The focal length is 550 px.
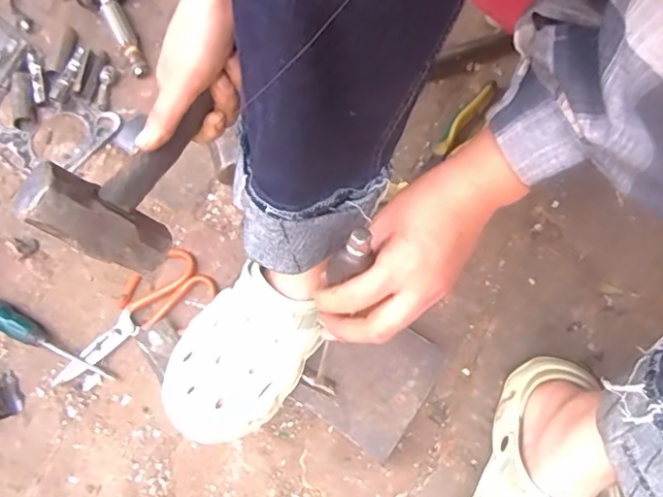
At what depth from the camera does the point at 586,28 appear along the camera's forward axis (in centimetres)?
31.2

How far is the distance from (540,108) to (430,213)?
89 mm

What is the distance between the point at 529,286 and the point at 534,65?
0.322m

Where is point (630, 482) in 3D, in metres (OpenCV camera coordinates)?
(0.200, 0.157, 0.377)

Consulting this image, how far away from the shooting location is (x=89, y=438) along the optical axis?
0.567 meters

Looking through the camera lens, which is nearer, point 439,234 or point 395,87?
point 395,87

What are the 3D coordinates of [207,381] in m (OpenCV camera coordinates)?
(-0.106, 0.114, 0.466)

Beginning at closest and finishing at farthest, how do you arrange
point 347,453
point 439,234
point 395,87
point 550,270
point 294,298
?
point 395,87 < point 439,234 < point 294,298 < point 347,453 < point 550,270

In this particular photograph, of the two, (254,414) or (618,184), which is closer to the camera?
(618,184)

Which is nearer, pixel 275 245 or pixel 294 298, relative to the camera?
pixel 275 245

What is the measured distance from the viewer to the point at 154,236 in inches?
16.49

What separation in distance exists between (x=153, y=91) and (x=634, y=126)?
0.599 meters

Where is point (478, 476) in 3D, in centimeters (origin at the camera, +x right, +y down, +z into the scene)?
(14.1, 22.0, 53.7)

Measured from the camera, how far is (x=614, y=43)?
0.923ft

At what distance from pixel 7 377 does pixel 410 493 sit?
44.1 cm

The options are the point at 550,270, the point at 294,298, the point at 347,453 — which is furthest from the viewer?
the point at 550,270

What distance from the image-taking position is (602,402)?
16.57 inches

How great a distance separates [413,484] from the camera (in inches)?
21.30

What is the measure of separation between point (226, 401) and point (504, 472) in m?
0.241

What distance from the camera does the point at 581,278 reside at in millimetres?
610

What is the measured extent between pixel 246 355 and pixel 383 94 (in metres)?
0.258

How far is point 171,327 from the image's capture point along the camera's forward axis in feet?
1.951

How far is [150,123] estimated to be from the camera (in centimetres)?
36.8
